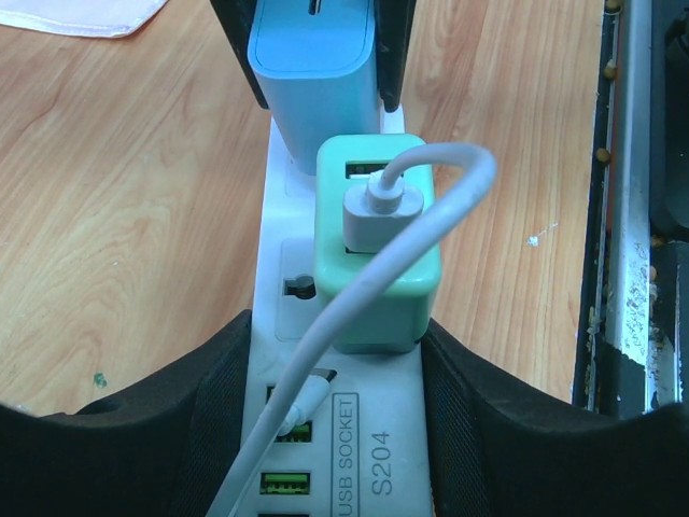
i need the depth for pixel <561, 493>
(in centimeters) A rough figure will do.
6 centimeters.
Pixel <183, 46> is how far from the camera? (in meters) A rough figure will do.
0.24 meters.
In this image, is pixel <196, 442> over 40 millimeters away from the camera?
Yes.
